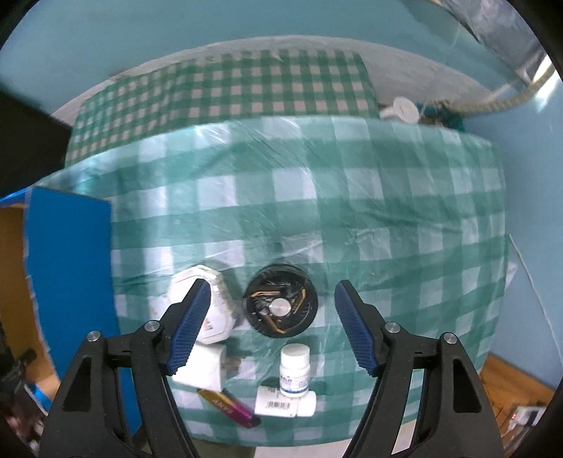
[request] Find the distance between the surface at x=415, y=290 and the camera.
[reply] Approximately 17.4 centimetres
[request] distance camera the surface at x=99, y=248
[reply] Approximately 16.8 centimetres
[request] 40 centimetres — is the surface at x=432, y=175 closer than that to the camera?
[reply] Yes
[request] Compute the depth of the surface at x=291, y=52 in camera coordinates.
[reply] Approximately 51.2 centimetres
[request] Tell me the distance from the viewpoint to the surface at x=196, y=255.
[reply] Approximately 18.5 centimetres
